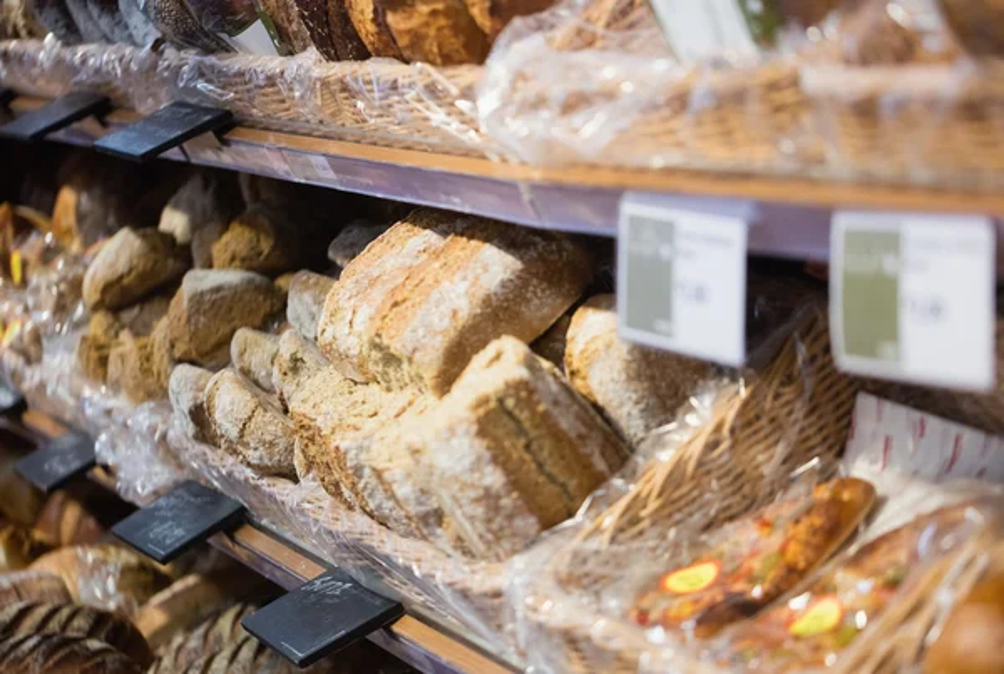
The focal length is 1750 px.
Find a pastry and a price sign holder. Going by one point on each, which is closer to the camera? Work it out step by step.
Pastry: at (757, 561), depth ~ 110.9 cm
Price sign holder: at (914, 298), depth ~ 93.4 cm
Compare the depths: 93.4 < 110.9
Closer to the camera: price sign holder
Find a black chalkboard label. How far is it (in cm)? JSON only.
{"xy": [163, 131], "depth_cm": 153.3}
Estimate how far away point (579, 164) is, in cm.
109.4
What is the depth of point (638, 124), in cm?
104.7
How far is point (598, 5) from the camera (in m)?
1.114
